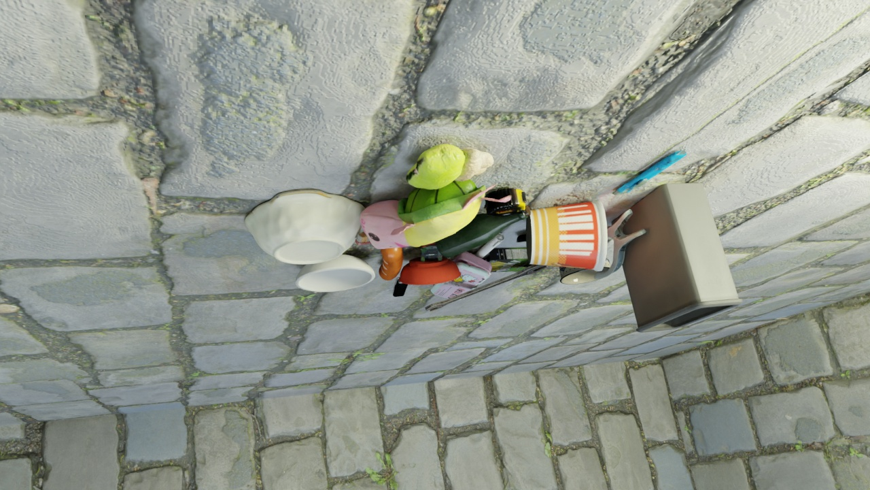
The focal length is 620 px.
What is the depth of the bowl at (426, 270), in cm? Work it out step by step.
Edges: (400, 273), (459, 271)
Physical span: about 11.6 cm
Span in the image = sqrt((459 - 400)^2 + (273 - 271)^2) = 59 px
Depth = focal length * physical span / span in the image = 620 * 11.6 / 59 = 121.9 cm
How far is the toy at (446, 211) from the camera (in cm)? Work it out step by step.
Edges: (368, 242), (512, 196)
Physical span: about 22.4 cm
Span in the image = sqrt((512 - 368)^2 + (242 - 196)^2) = 151 px
Depth = focal length * physical span / span in the image = 620 * 22.4 / 151 = 92.0 cm
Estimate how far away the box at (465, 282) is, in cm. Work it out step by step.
Edges: (476, 255), (443, 298)
Physical span: about 11.6 cm
Span in the image = sqrt((476 - 443)^2 + (298 - 255)^2) = 54 px
Depth = focal length * physical span / span in the image = 620 * 11.6 / 54 = 133.2 cm
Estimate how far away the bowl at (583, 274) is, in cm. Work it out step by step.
Edges: (559, 272), (613, 262)
Physical span: about 11.9 cm
Span in the image = sqrt((613 - 559)^2 + (272 - 262)^2) = 55 px
Depth = focal length * physical span / span in the image = 620 * 11.9 / 55 = 134.1 cm
